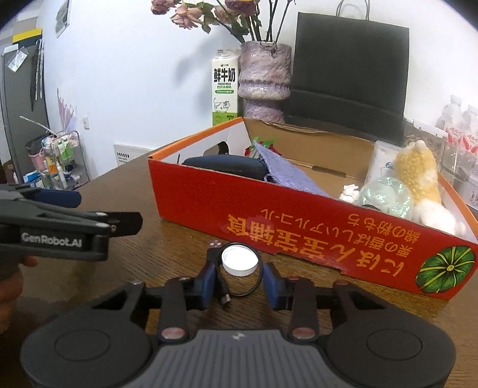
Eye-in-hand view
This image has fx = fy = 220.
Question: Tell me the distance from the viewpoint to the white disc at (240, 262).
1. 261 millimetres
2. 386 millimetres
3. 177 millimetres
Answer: 3

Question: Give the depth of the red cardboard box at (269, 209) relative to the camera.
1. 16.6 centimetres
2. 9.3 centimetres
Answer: 1

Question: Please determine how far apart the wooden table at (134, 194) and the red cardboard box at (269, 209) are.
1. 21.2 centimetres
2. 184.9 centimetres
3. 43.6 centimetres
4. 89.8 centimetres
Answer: 1

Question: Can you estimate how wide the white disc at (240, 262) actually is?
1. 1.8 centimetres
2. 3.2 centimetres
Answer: 2

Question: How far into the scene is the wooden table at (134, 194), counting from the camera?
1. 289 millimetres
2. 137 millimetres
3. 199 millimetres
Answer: 1

